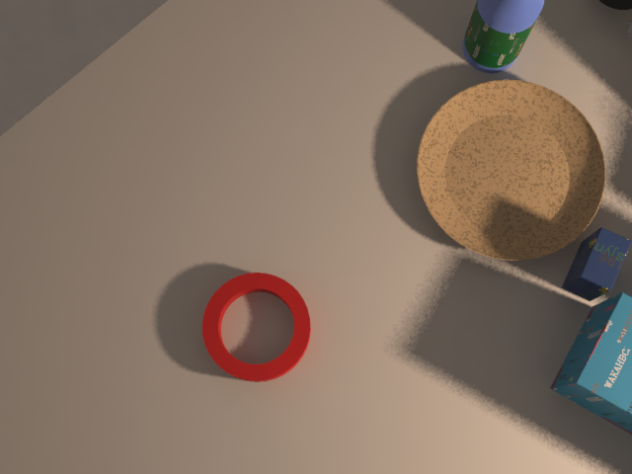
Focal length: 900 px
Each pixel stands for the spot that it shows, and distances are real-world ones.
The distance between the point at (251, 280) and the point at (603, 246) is 0.346 m.
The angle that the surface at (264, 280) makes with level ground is 0 deg.
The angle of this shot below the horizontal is 78 deg.
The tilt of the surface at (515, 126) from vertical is 90 deg.
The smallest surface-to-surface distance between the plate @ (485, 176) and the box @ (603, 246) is 0.007 m.
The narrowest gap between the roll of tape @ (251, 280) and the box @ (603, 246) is 0.260 m.
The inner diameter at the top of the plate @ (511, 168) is 0.192 m.
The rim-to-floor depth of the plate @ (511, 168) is 0.022 m.
